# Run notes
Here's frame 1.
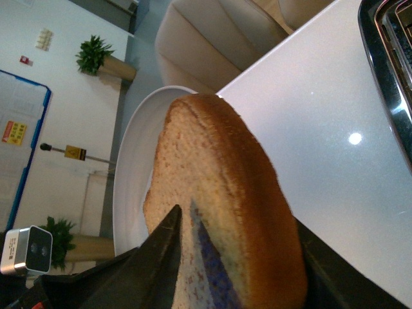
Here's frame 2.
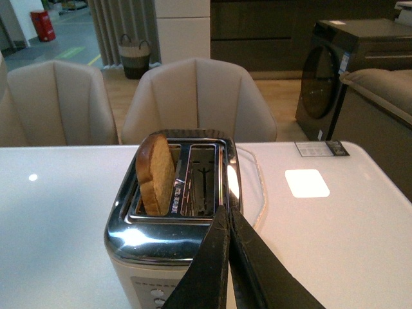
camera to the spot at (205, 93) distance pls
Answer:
0.887m
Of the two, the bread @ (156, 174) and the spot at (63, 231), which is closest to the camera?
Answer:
The bread @ (156, 174)
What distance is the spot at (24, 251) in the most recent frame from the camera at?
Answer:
0.462m
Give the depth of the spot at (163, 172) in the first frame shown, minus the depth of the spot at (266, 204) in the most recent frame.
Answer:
-0.410m
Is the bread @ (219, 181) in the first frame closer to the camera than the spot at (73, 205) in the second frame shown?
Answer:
Yes
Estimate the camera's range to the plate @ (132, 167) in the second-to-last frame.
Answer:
0.269m
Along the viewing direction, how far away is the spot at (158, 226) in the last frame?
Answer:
0.266m
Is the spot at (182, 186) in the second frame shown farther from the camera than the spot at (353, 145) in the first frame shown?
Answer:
No
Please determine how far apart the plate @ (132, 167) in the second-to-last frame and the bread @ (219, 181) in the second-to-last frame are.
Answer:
0.211m
